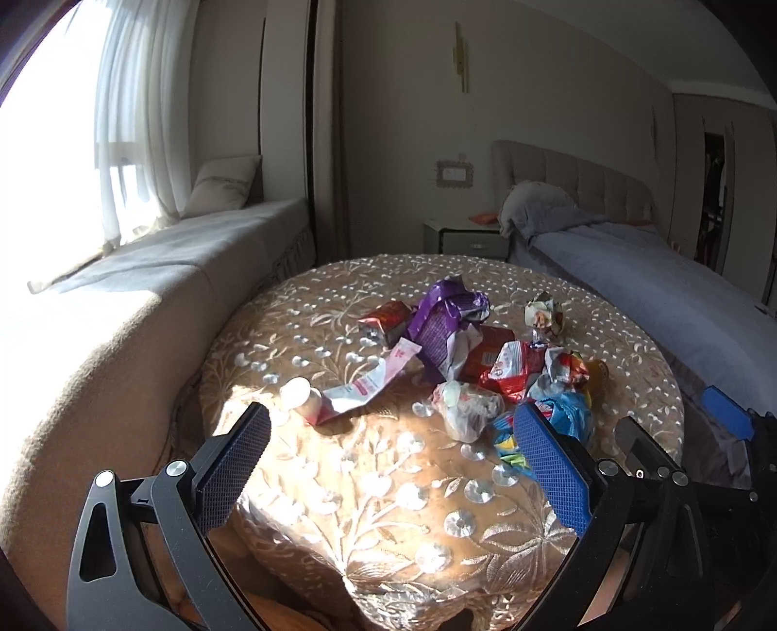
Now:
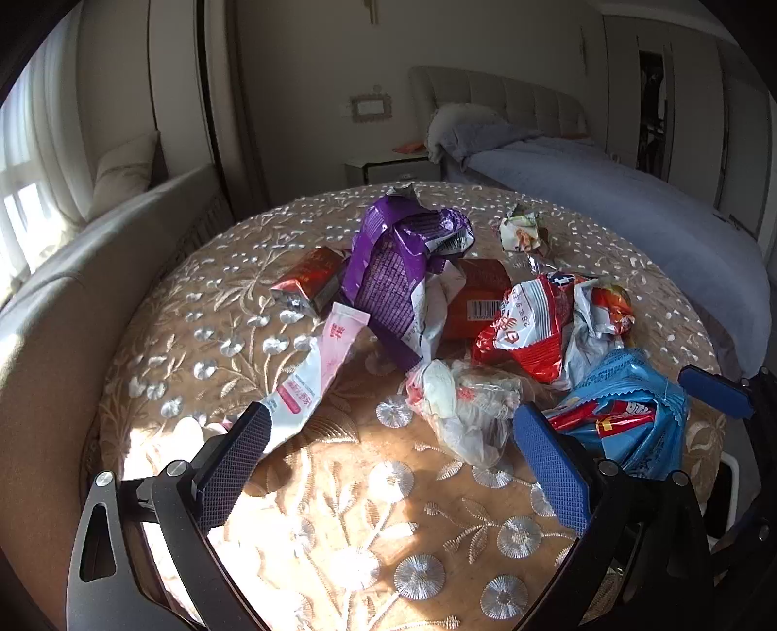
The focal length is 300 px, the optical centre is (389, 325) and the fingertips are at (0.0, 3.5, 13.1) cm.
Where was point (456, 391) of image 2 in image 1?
[460, 395]
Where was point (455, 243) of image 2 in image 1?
[477, 314]
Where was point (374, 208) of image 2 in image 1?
[436, 285]
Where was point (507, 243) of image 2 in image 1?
[528, 320]
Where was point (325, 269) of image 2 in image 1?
[398, 316]
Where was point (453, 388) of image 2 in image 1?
[459, 393]
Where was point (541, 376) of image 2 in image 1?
[512, 397]
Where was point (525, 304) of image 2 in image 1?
[509, 354]
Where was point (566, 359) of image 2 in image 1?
[529, 391]
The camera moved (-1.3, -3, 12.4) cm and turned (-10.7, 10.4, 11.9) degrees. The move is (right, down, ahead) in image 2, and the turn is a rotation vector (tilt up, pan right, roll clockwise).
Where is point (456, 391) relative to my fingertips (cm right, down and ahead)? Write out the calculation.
Match in image 1: (460, 395)
Lens distortion: small
With the camera's turn undone = (460, 395) rotated by (10.7, -10.4, -11.9) degrees = (410, 327)
Disparity in y = 327 - 391 = -64 px
Pixels from centre = 327 - 325 = 2 px
Depth = (focal length × move down - pixels from centre × move ahead) / disparity = (300 × (-3) - 2 × 12.4) / (-64) = (-900 - 24.8) / (-64) = -924.8 / (-64) = 14.4 cm
Right of the camera = (x - centre x) × depth / focal length = (456 - 389) × 14.4 / 300 = 3.2 cm
Down from the camera = (y - centre y) × depth / focal length = (391 - 325) × 14.4 / 300 = 3.2 cm
From the fingertips = (right, down, depth) - fingertips = (3.2, 3.2, 14.4) - (0.0, 3.5, 13.1) = (3.2, -0.3, 1.3) cm
Is that point where the fingertips would close? maybe
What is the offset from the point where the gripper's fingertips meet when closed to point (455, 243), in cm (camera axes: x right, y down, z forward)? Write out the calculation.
Match in image 1: (477, 314)
Lens distortion: small
With the camera's turn undone = (477, 314) rotated by (10.7, -10.4, -11.9) degrees = (412, 246)
Disparity in x = 412 - 455 = -43 px
Pixels from centre = 412 - 389 = 23 px
Depth = (focal length × move right - pixels from centre × move ahead) / disparity = (300 × (-1.3) - 23 × 12.4) / (-43) = (-390 - 285.2) / (-43) = -675.2 / (-43) = 15.7 cm
Right of the camera ≈ 3.6 cm
Down from the camera ≈ -4.5 cm
From the fingertips = (right, down, depth) - fingertips = (3.6, -4.5, 15.7) - (0.0, 3.5, 13.1) = (3.6, -8.0, 2.6) cm
Is that point where the fingertips would close? no
